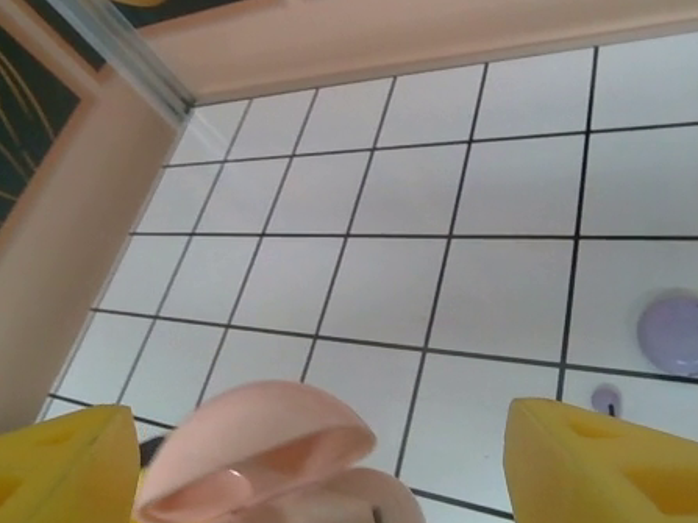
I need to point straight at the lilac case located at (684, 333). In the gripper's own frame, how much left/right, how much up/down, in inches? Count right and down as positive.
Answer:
+8.9, +6.3
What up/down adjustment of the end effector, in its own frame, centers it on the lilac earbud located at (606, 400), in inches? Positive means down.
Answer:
+8.3
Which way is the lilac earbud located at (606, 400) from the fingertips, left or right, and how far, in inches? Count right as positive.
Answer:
+7.4
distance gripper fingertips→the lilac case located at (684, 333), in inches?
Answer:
14.1
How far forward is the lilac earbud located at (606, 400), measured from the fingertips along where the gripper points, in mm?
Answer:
224
